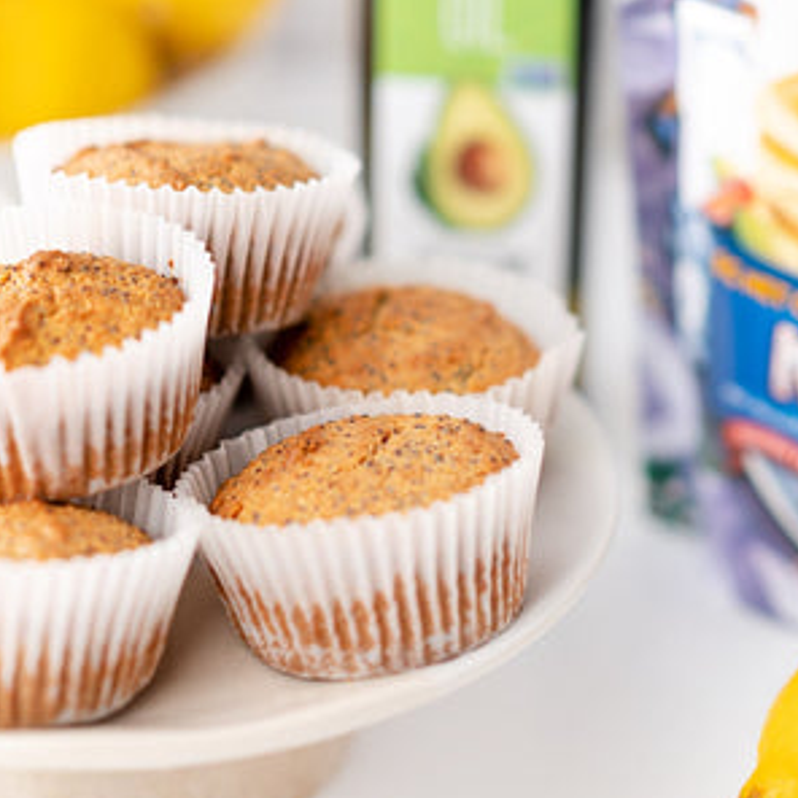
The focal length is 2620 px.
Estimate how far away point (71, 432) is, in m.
0.519
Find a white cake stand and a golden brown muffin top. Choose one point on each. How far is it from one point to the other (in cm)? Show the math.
White cake stand: at (165, 737), depth ~ 49.8 cm
Golden brown muffin top: at (362, 467), depth ~ 53.6 cm
Offset in the image plane ~ 6.3 cm
Depth offset = 53.6 - 49.8 = 3.8 cm
Straight-line distance = sqrt(offset in the image plane**2 + depth offset**2) = sqrt(6.3**2 + 3.8**2) = 7.4 cm
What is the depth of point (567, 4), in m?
0.705
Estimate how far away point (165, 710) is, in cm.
51.8
